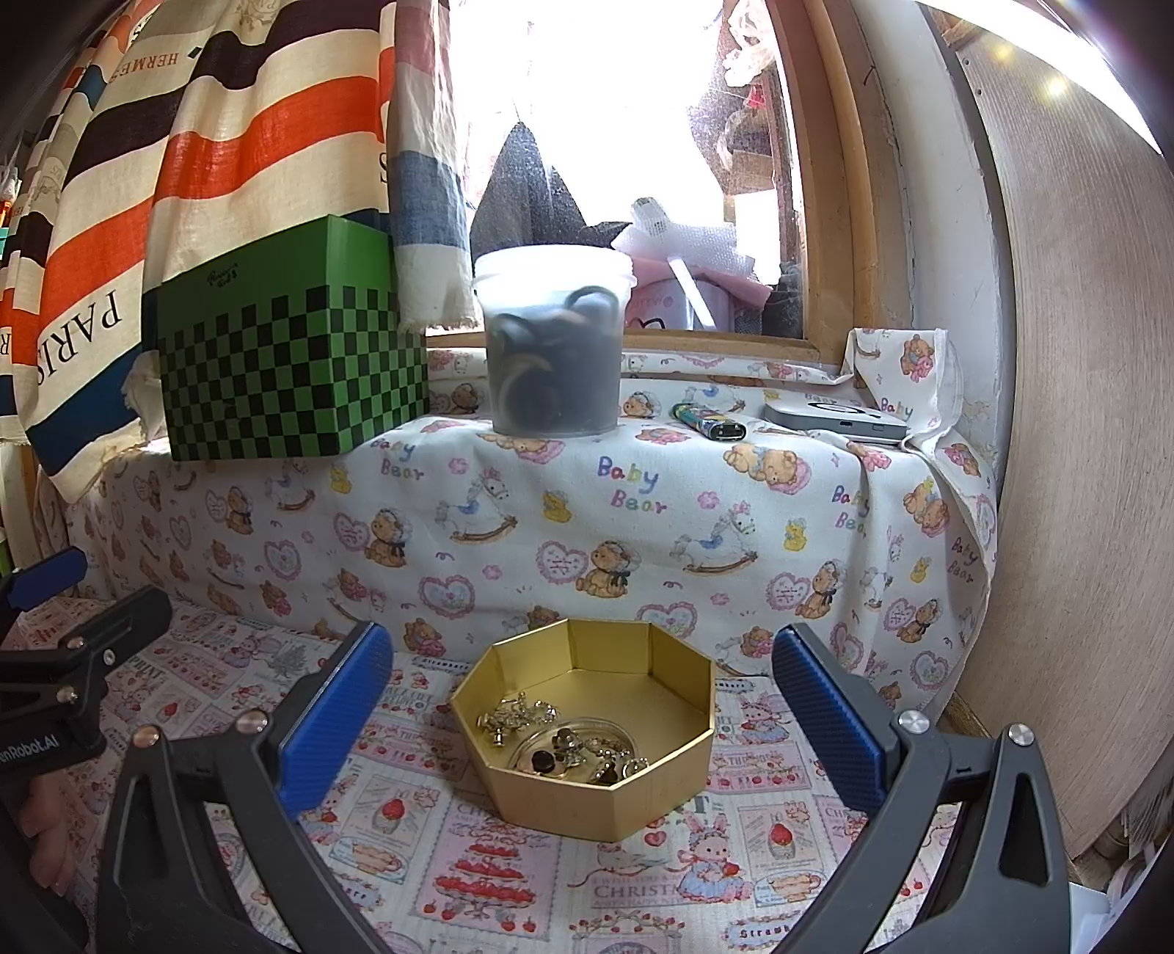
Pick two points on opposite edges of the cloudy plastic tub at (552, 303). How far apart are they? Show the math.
Real span ≈ 7.6 cm
Edge pixels: (486, 341), (621, 341)
Apparent span = 621 − 486 = 135 px
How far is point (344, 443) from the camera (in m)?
0.220
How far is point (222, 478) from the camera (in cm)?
24.8
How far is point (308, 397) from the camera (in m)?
0.205
